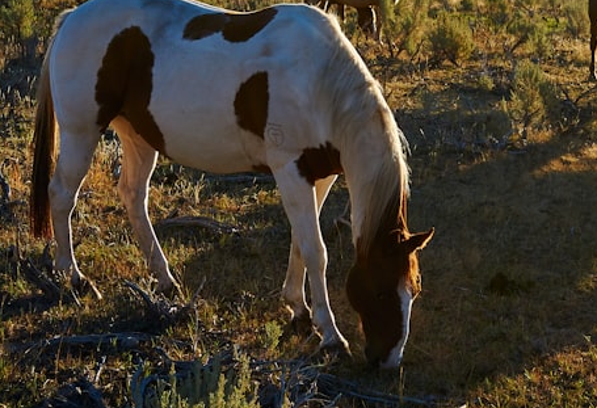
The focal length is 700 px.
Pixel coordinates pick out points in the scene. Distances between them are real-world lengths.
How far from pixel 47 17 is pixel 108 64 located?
1139 centimetres

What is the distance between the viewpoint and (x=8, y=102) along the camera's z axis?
30.1 feet

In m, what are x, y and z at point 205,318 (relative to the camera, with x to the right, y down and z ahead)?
(-0.63, 0.76, 4.91)

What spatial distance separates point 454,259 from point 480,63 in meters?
8.02

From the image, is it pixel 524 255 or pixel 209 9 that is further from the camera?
pixel 524 255

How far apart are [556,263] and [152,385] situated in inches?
145

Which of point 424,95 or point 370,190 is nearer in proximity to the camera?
point 370,190

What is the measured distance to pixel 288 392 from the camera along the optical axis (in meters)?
3.56

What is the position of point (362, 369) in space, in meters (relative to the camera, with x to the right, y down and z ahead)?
(0.40, 1.01, 4.49)

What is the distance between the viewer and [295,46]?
4198 millimetres

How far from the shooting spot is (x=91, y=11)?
4.74 meters

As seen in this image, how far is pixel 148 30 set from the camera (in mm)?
4619

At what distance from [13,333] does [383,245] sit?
7.94 ft

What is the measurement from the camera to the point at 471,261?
5.97 m

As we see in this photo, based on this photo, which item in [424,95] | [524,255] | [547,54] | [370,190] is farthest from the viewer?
[547,54]

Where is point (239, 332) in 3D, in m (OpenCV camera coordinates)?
(-0.39, 0.84, 4.78)

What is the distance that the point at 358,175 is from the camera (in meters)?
4.10

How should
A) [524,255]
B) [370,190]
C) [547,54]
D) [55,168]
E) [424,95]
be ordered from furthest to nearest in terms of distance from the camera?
[547,54], [424,95], [524,255], [55,168], [370,190]

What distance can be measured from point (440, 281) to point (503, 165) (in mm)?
2990

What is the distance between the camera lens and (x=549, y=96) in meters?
10.1

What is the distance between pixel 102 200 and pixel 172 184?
877 millimetres

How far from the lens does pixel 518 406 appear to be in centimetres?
428

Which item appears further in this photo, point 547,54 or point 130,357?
point 547,54
